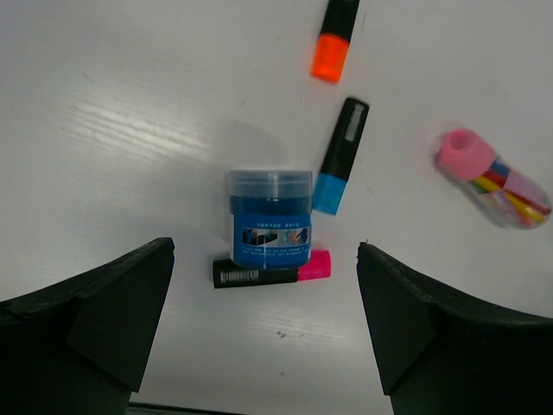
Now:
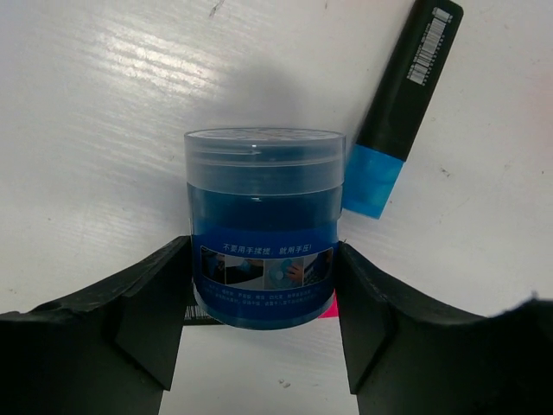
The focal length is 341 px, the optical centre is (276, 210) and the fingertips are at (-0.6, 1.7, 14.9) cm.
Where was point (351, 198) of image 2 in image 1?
[318, 203]
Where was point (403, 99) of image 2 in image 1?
[343, 149]
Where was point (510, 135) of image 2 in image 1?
[402, 168]
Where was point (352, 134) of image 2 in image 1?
[316, 169]
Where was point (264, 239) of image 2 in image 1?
[277, 219]
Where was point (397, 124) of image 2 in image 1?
[341, 162]
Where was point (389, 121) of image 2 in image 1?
[336, 160]
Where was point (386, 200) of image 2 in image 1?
[338, 204]
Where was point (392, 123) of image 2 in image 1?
[338, 161]
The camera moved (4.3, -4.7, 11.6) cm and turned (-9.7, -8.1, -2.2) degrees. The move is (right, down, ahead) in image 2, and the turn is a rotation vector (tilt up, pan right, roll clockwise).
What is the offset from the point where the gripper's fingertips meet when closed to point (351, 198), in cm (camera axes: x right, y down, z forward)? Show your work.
Same point in image 1: (318, 203)
Lens distortion: small
Corrected for the turn = (318, 203) rotated by (9.7, 8.1, 2.2) degrees = (371, 146)
Parallax in y = 146 - 198 = -52 px
Pixels from centre = 146 - 210 = -64 px
Depth = (focal length · move down - pixels from centre · move ahead) / parallax = (341 · (-4.7) - (-64) · 11.6) / (-52) = (-1602.7 - (-742.4)) / (-52) = -860.3 / (-52) = 16.5 cm
Right of the camera = (x - centre x) · depth / focal length = (351 - 276) · 16.5 / 341 = 3.6 cm
Down from the camera = (y - centre y) · depth / focal length = (198 - 210) · 16.5 / 341 = -0.6 cm
Offset = (right, down, depth) - fingertips = (3.6, -0.6, 16.5) - (-0.6, 1.7, 14.9) = (4.2, -2.3, 1.6) cm
Between the fingers? no
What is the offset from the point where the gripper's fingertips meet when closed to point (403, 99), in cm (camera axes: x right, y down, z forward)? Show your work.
Same point in image 1: (343, 149)
Lens distortion: small, but there's too little parallax to triangulate reliably
Depth ≈ 15.6 cm
Right of the camera = (x - centre x) · depth / focal length = (403 - 276) · 15.6 / 341 = 5.8 cm
Down from the camera = (y - centre y) · depth / focal length = (99 - 210) · 15.6 / 341 = -5.1 cm
Offset = (right, down, depth) - fingertips = (5.8, -5.1, 15.6) - (-0.6, 1.7, 14.9) = (6.4, -6.8, 0.7) cm
Between the fingers? no
